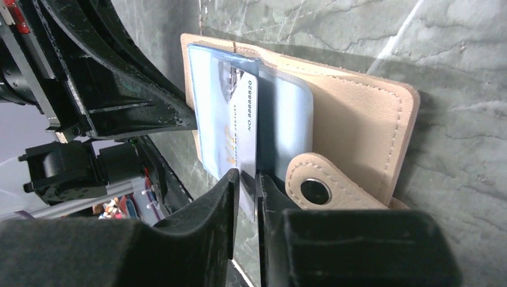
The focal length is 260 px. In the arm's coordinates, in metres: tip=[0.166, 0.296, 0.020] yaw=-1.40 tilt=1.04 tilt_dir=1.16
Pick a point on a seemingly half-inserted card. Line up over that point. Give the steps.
Seemingly half-inserted card: at (242, 119)
Spot straight below the gripper: (265, 168)
Offset right in the picture ≈ 0.005 m, ignoring height (the point only appears left of the landing spot because of the viewpoint)
Offset up in the picture ≈ 0.035 m
Picture right, in the arm's axes = (cos(yaw), sin(yaw)) = (cos(-1.40), sin(-1.40)) = (0.170, -0.985)
Picture up, in the arm's axes = (-sin(yaw), cos(yaw)) = (0.985, 0.170)
Move = offset right × picture right + offset up × picture up = 0.005 × (0.170, -0.985) + 0.035 × (0.985, 0.170) = (0.035, 0.001) m
Target = tip + move = (0.166, 0.296) + (0.035, 0.001) = (0.201, 0.297) m
Length of the move = √(0.035² + 0.001²) = 0.035 m
Already lined up (within 0.02 m)? 0.035 ≥ 0.02, so no
